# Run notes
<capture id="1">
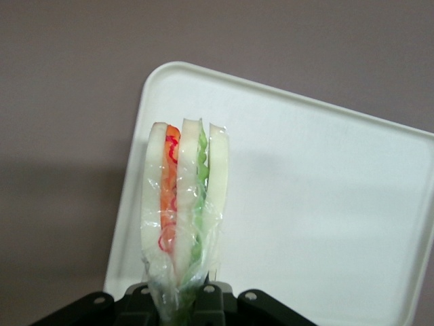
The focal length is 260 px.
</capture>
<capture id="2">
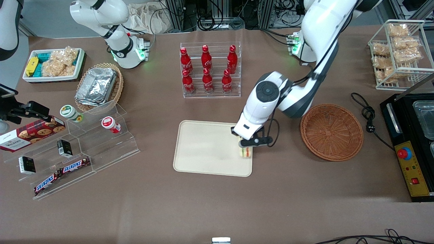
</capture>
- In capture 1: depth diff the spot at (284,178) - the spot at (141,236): 178 mm.
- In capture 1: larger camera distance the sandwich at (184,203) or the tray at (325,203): The tray.
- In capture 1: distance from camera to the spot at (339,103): 313 mm.
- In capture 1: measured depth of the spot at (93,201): 268 mm.
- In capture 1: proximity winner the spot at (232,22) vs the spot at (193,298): The spot at (193,298).
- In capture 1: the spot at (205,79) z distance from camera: 281 mm.
